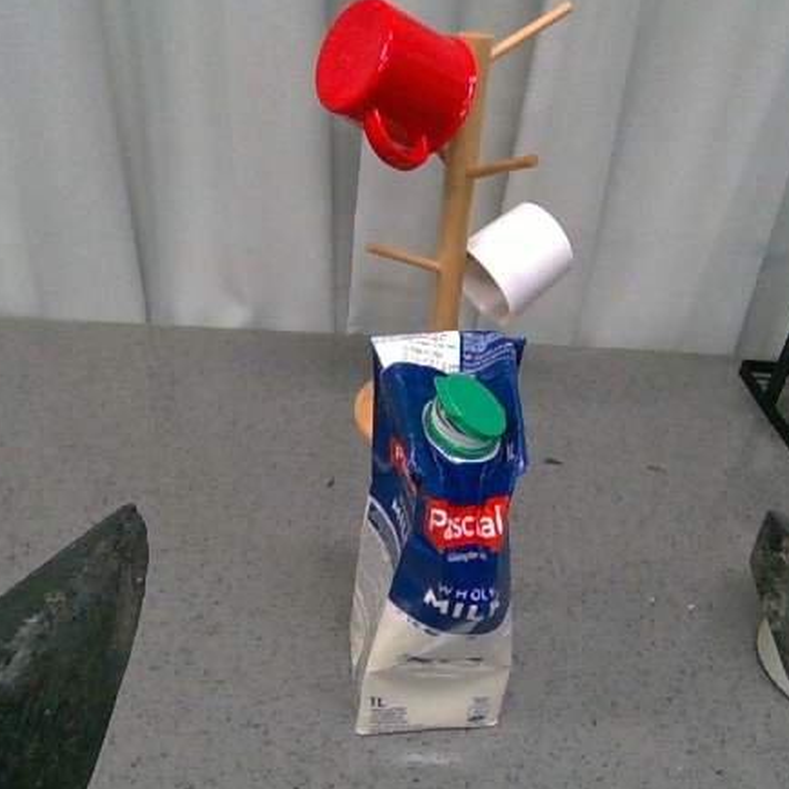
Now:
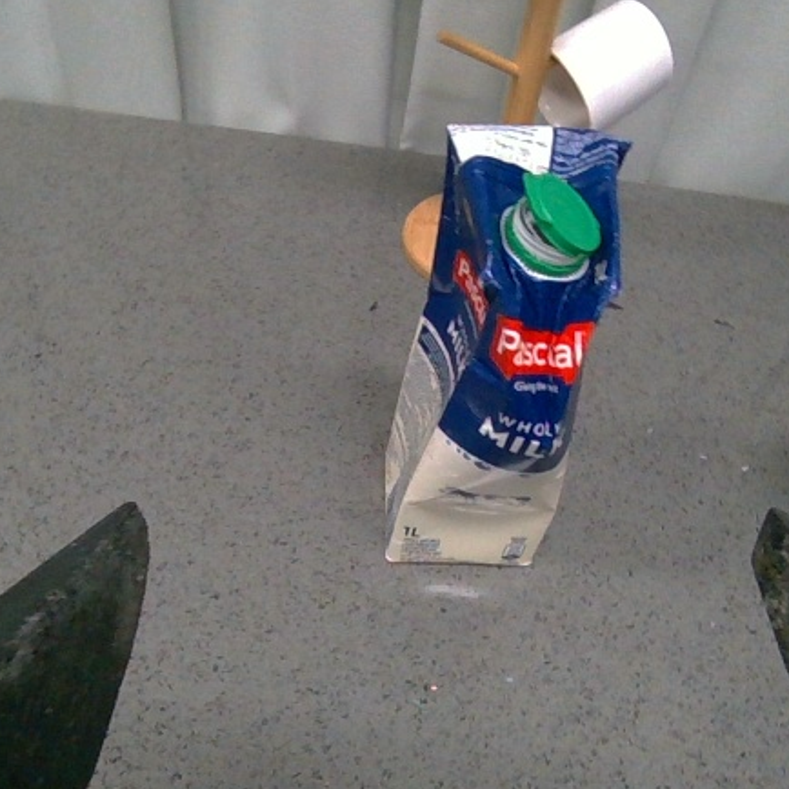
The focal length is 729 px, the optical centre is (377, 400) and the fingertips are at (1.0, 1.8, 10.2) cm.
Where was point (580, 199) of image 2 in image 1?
[487, 390]
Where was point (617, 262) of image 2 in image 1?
[522, 442]
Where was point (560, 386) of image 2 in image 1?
[488, 553]
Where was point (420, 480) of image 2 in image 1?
[379, 651]
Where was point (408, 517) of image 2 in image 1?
[372, 687]
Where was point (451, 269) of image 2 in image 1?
[389, 453]
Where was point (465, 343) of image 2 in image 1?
[407, 519]
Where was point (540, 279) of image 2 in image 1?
[459, 462]
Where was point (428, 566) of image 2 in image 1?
[397, 735]
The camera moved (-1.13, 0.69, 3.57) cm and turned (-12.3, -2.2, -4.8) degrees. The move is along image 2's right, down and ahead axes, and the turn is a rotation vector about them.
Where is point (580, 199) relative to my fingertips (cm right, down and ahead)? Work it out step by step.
Same point in image 1: (487, 390)
Lens distortion: small
Corrected for the turn = (487, 390) rotated by (12.3, 2.2, 4.8) degrees = (526, 241)
Disparity in x = 526 - 580 = -54 px
Pixels from centre = 526 - 377 = 149 px
Depth = (focal length × move right - pixels from centre × move ahead) / disparity = (729 × (-1.13) - 149 × 3.57) / (-54) = (-823.77 - 531.93) / (-54) = -1355.7 / (-54) = 25.1 cm
Right of the camera = (x - centre x) × depth / focal length = (580 - 377) × 25.1 / 729 = 7.0 cm
Down from the camera = (y - centre y) × depth / focal length = (199 - 400) × 25.1 / 729 = -6.9 cm
Offset = (right, down, depth) - fingertips = (7.0, -6.9, 25.1) - (1.0, 1.8, 10.2) = (6.0, -8.7, 14.9) cm
Is that point where the fingertips would close? no
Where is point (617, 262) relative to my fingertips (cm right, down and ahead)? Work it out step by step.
Same point in image 1: (522, 442)
Lens distortion: small
Corrected for the turn = (522, 442) rotated by (12.3, 2.2, 4.8) degrees = (555, 298)
Disparity in x = 555 - 617 = -62 px
Pixels from centre = 555 - 377 = 178 px
Depth = (focal length × move right - pixels from centre × move ahead) / disparity = (729 × (-1.13) - 178 × 3.57) / (-62) = (-823.77 - 635.46) / (-62) = -1459.23 / (-62) = 23.5 cm
Right of the camera = (x - centre x) × depth / focal length = (617 - 377) × 23.5 / 729 = 7.7 cm
Down from the camera = (y - centre y) × depth / focal length = (262 - 400) × 23.5 / 729 = -4.4 cm
Offset = (right, down, depth) - fingertips = (7.7, -4.4, 23.5) - (1.0, 1.8, 10.2) = (6.7, -6.2, 13.3) cm
Is that point where the fingertips would close? no
